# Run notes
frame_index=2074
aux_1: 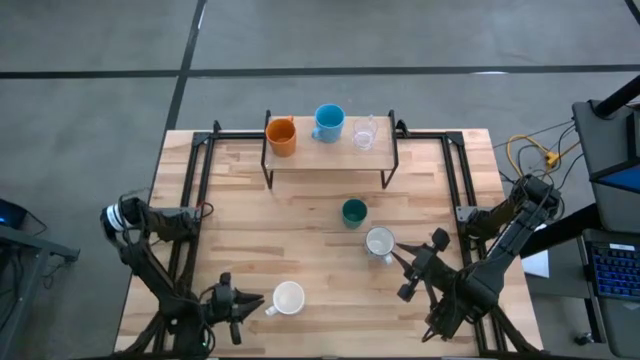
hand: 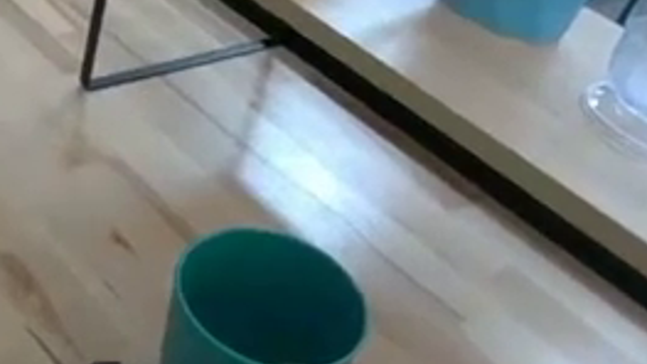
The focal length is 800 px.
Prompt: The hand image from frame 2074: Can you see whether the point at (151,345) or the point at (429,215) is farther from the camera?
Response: point at (429,215)

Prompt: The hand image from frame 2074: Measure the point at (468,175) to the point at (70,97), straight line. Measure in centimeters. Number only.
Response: 30.1

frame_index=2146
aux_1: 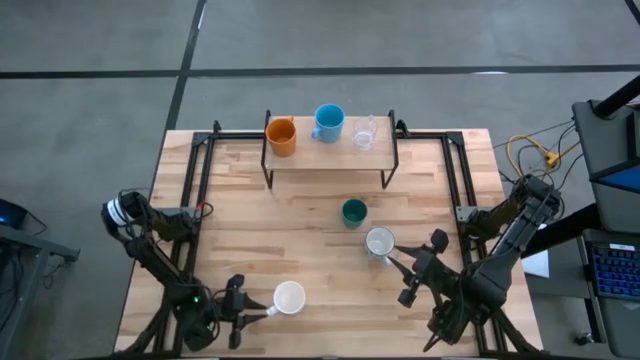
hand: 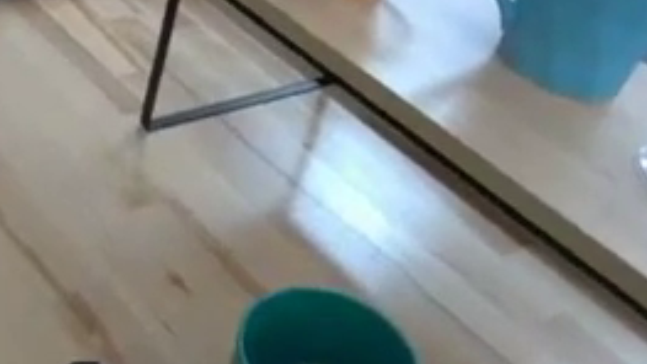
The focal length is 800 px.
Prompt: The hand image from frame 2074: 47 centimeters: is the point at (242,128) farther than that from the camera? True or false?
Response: true

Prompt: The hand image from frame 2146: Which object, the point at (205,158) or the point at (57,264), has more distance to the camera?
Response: point at (205,158)

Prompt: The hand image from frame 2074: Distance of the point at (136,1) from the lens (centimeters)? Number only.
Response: 69.8

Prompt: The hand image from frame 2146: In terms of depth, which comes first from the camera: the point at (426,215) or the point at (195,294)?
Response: point at (195,294)

